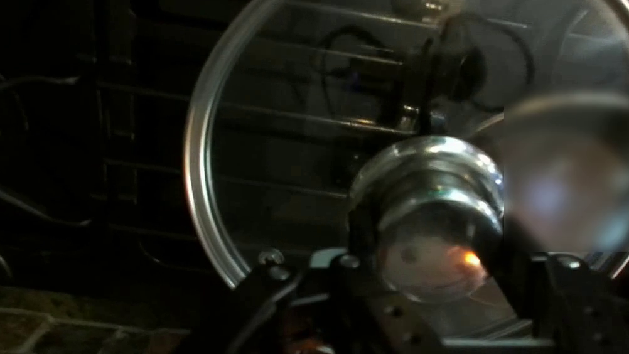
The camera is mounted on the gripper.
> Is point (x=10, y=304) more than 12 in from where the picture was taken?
yes
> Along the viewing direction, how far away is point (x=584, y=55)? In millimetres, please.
around 164 mm
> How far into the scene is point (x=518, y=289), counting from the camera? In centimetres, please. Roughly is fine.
around 13 cm
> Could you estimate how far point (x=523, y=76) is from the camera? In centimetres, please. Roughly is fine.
around 18 cm
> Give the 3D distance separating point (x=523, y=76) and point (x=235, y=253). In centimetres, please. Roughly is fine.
around 14 cm
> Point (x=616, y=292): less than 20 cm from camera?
yes
